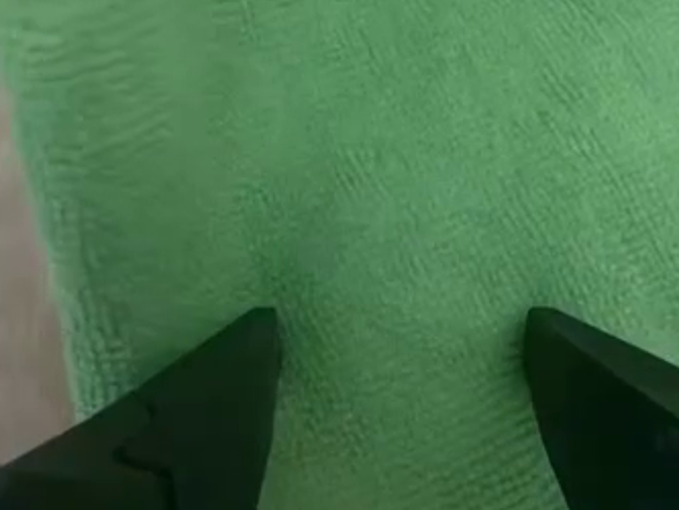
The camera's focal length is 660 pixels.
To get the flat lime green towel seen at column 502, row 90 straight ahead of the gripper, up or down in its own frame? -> It's up in the gripper's frame.
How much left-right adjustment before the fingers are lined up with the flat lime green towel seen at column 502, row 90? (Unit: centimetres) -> My estimate is 1.8 centimetres right.
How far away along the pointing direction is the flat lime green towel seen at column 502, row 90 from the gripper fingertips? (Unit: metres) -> 0.020 metres forward.
